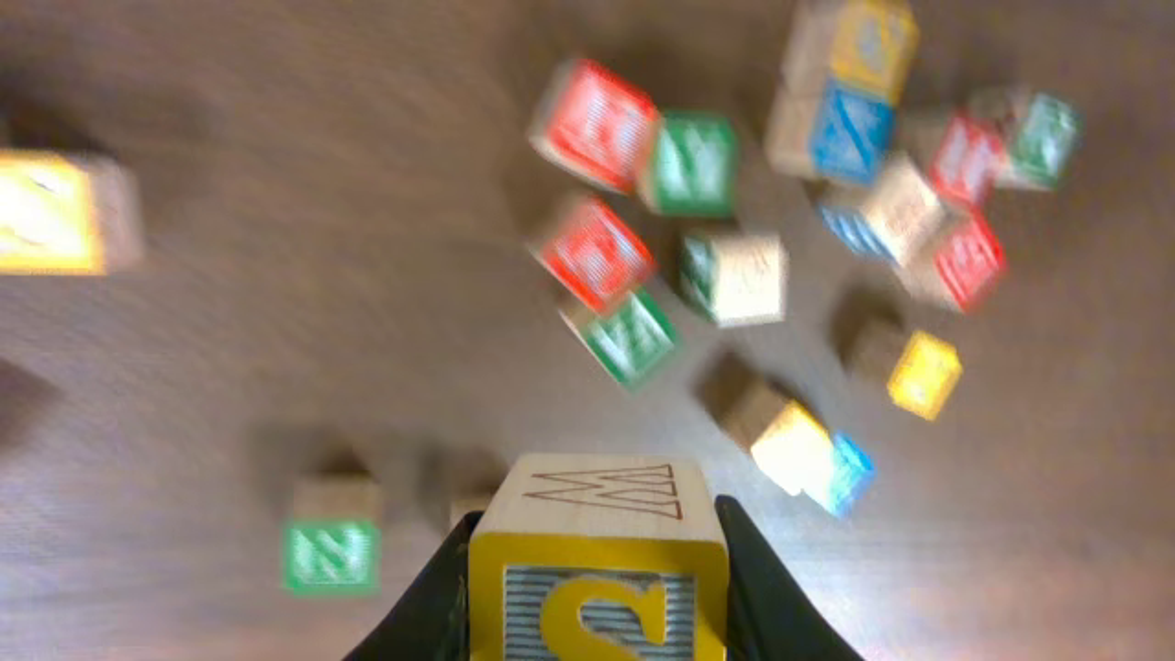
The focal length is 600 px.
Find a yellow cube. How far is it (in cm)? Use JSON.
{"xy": [928, 369], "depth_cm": 27.4}
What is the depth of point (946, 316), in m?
0.310
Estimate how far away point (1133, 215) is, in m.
0.329
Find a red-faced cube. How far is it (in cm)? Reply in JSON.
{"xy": [593, 125], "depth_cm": 20.2}
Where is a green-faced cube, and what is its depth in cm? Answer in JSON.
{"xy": [691, 164], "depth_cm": 21.5}
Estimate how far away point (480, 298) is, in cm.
23.9
